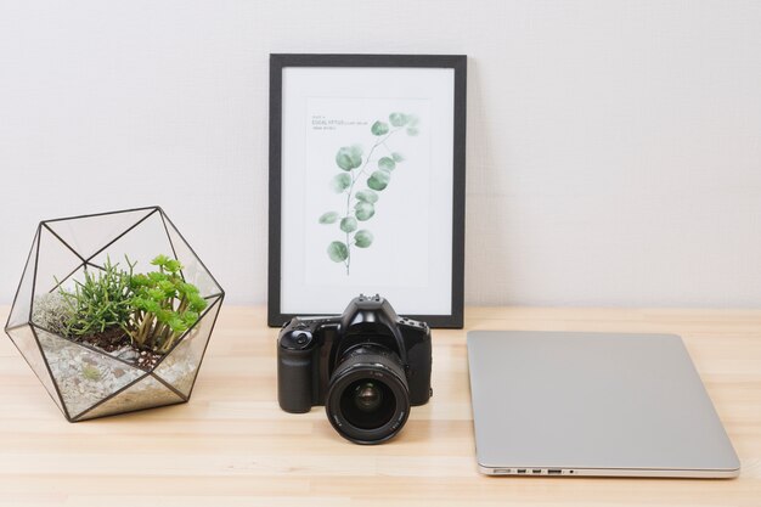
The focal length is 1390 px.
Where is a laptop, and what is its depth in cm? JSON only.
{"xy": [592, 406], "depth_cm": 139.7}
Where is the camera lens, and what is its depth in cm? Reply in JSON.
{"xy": [368, 395], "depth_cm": 136.9}
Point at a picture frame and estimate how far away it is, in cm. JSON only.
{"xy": [367, 185], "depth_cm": 164.8}
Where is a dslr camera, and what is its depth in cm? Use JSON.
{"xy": [356, 369], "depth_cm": 132.1}
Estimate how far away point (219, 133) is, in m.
1.670
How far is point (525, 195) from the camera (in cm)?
168.5
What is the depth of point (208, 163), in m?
1.679
